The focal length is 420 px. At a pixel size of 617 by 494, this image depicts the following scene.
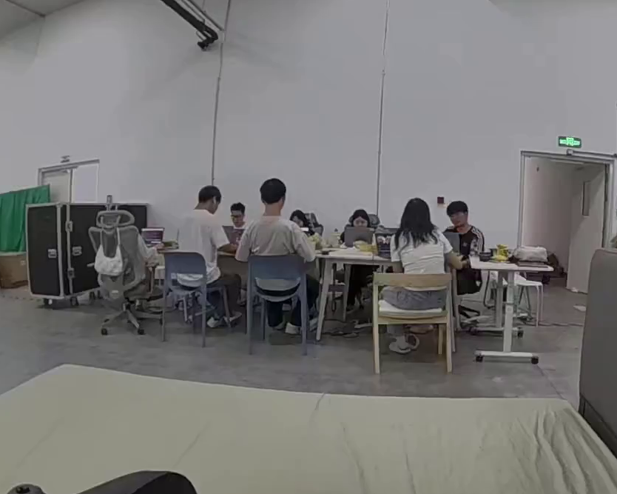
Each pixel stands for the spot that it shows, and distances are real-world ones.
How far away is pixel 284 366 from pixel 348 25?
5.160 meters

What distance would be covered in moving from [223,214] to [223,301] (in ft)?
9.039

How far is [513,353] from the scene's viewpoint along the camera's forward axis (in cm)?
285.0

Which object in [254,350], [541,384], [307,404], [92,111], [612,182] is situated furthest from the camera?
[92,111]

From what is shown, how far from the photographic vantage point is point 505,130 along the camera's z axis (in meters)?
5.451

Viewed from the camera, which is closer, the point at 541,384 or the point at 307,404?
the point at 307,404

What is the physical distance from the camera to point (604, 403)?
87.3 centimetres

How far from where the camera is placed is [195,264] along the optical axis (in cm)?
360.1

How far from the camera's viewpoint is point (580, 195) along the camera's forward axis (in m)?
5.761

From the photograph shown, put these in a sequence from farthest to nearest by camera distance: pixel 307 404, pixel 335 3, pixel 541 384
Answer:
pixel 335 3 > pixel 541 384 > pixel 307 404

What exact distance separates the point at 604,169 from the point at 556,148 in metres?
0.888

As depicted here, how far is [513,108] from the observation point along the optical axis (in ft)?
17.707

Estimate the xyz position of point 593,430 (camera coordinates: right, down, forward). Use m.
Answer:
(0.774, 0.523, 0.909)

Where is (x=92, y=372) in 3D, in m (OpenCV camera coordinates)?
(-0.909, 0.471, 1.567)

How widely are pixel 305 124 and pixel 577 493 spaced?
602.9 cm

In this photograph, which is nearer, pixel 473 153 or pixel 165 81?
pixel 473 153

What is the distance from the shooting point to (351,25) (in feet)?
19.468

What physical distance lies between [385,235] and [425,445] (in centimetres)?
293.1

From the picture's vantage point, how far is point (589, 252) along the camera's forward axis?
18.119ft

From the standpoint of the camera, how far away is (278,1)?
6203 millimetres

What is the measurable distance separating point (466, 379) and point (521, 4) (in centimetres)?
575.4

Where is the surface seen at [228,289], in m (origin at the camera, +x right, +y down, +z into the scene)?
(-0.796, 0.403, 4.129)

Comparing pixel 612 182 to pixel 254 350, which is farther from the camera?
pixel 612 182
